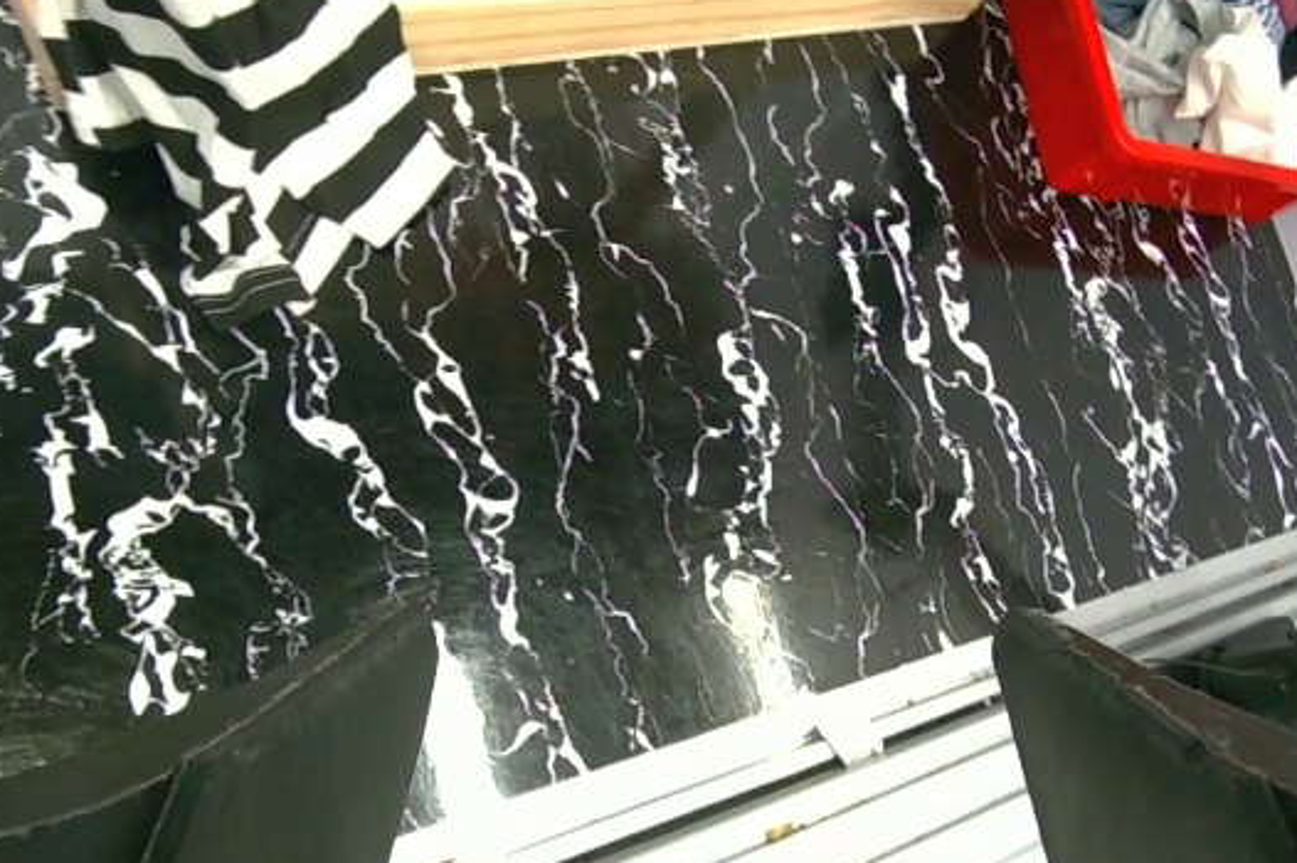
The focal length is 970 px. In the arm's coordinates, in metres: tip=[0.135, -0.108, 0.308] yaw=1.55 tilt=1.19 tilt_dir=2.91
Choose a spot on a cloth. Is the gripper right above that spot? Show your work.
Cloth: at (220, 35)
Going straight down, the gripper lands at: (402, 719)
Error right in the image ≈ -0.099 m
Error up in the image ≈ 0.212 m
Image right, in the arm's axes = (cos(yaw), sin(yaw)) = (cos(1.55), sin(1.55)) = (0.021, 1.000)
Image up, in the arm's axes = (-sin(yaw), cos(yaw)) = (-1.000, 0.021)
Move = error right × image right + error up × image up = -0.099 × (0.021, 1.000) + 0.212 × (-1.000, 0.021) = (-0.214, -0.095) m
New position = tip + move = (0.135, -0.108) + (-0.214, -0.095) = (-0.079, -0.203) m
Length of the move = √((-0.214)² + (-0.095)²) = 0.234 m
Lined up (within 0.02 m)? 0.234 ≥ 0.02, so no
